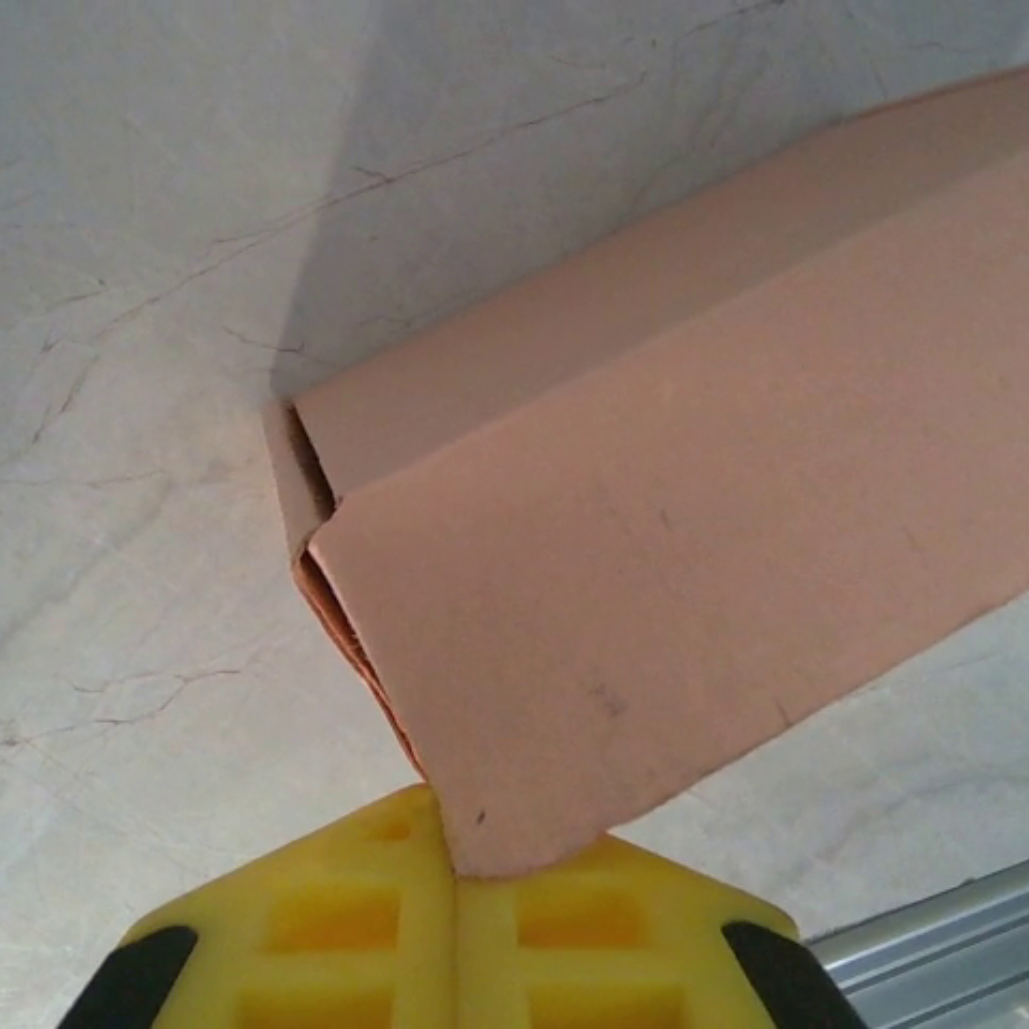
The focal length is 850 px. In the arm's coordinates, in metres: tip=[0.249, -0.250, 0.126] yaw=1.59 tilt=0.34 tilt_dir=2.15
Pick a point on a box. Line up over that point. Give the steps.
Box: pixel (648, 504)
Going straight down, the gripper lands at: (312, 548)
Offset right in the image ≈ 0.023 m
Offset up in the image ≈ 0.035 m
Image right, in the arm's axes = (cos(yaw), sin(yaw)) = (cos(1.59), sin(1.59)) = (-0.019, 1.000)
Image up, in the arm's axes = (-sin(yaw), cos(yaw)) = (-1.000, -0.019)
Move = offset right × image right + offset up × image up = 0.023 × (-0.019, 1.000) + 0.035 × (-1.000, -0.019) = (-0.035, 0.022) m
Goal = tip + move = (0.249, -0.250) + (-0.035, 0.022) = (0.214, -0.228) m
Length of the move = √((-0.035)² + 0.022²) = 0.041 m
Lined up to begin with (within 0.02 m)? 0.041 ≥ 0.02, so no
